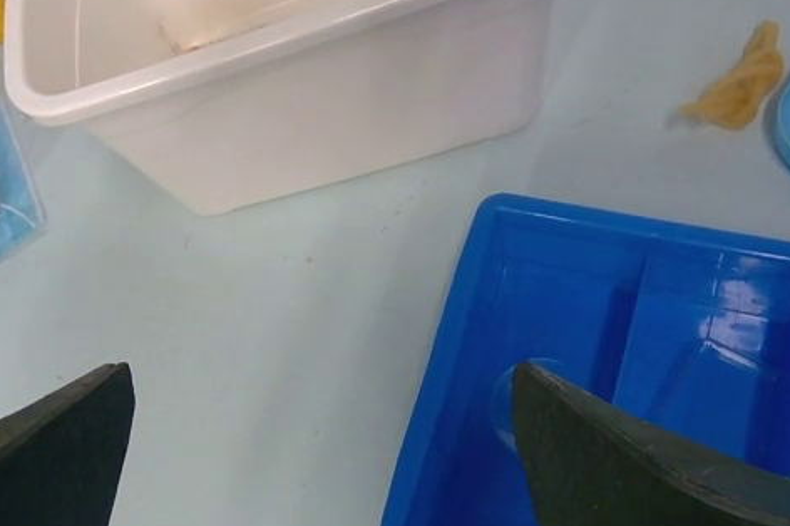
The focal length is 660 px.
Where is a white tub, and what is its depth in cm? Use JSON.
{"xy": [261, 46], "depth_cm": 32.0}
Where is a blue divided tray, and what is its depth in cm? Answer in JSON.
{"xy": [708, 330], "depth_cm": 37.5}
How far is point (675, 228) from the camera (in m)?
0.324
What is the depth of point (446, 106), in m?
0.412
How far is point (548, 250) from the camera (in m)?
0.381
